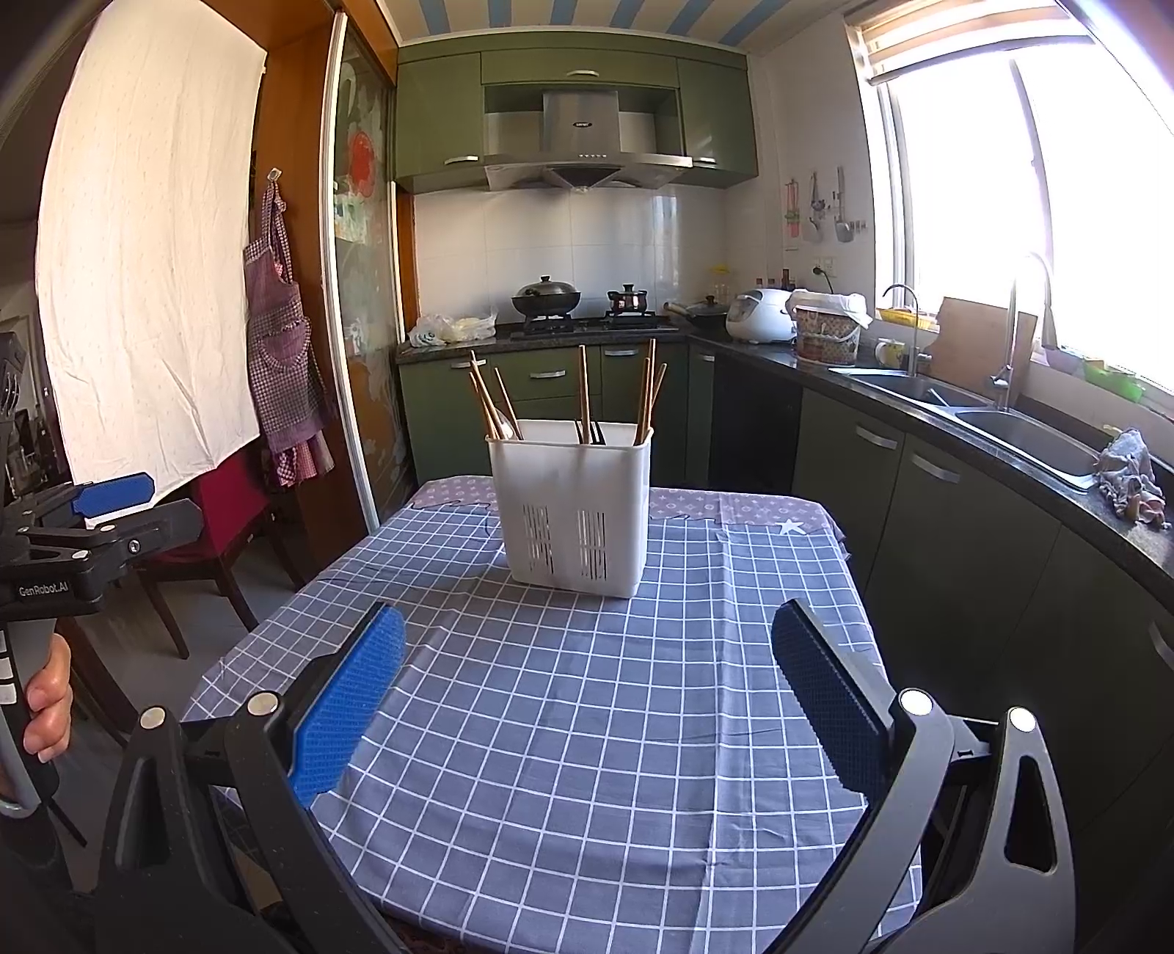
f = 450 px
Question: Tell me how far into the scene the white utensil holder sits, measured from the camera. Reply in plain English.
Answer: Somewhere near 39.9 cm.

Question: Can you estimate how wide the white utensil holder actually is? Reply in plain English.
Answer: My estimate is 14.0 cm.

